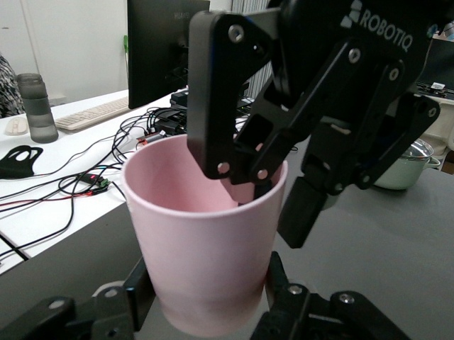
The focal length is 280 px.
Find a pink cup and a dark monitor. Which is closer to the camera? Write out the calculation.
Pink cup: pixel (207, 246), depth ≈ 9.1 cm
Dark monitor: pixel (158, 23), depth ≈ 83.4 cm
Depths: 9.1 < 83.4
Closer: pink cup
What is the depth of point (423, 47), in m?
0.13
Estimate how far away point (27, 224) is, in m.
0.62
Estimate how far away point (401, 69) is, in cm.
12.4
